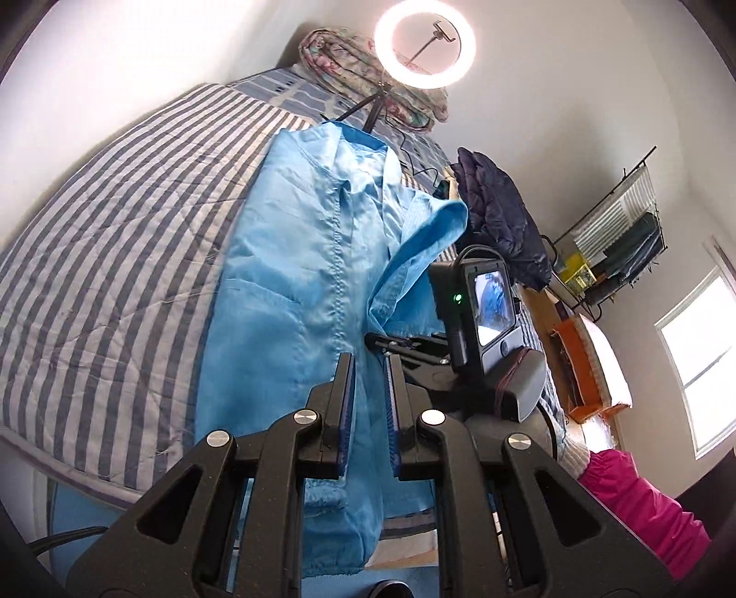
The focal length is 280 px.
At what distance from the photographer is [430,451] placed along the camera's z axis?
7.0cm

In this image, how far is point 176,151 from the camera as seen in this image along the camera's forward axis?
0.29 meters

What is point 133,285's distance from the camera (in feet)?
0.62

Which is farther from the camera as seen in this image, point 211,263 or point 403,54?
point 403,54

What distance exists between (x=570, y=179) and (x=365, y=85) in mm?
1925

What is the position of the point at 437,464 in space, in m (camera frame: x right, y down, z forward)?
(0.019, 0.048, 0.066)

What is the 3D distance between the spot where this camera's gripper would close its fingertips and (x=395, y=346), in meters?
0.14

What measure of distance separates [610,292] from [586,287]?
31.1 cm

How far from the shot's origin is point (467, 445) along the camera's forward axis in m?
0.07

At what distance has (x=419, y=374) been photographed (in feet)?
0.73

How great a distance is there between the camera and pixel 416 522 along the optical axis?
20.9 cm

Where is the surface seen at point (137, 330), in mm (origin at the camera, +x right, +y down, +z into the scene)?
(-191, 32, 174)

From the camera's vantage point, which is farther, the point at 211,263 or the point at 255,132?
the point at 255,132

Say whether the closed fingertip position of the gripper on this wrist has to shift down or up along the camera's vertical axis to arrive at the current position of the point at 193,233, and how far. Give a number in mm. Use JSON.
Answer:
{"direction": "up", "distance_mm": 96}

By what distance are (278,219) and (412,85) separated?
0.60 meters

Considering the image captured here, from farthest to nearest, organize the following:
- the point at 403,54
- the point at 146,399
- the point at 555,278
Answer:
the point at 555,278 → the point at 403,54 → the point at 146,399

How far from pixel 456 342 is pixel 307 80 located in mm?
1264

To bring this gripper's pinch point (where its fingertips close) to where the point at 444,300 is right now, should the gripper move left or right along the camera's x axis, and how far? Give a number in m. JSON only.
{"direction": "right", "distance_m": 0.053}

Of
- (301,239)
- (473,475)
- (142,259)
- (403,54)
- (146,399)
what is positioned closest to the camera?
(473,475)

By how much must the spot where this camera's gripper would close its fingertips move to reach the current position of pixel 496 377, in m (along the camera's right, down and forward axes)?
(0.090, 0.026, 0.047)

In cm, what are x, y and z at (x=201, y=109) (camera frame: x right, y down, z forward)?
(-31.9, -34.7, 38.8)

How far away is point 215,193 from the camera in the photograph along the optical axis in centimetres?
30.3

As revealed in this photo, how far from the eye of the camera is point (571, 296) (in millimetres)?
2311

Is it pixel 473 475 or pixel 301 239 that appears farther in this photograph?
pixel 301 239

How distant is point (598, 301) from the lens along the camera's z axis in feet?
7.17

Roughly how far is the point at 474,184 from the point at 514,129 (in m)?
1.60

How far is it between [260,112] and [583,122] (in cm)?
236.0
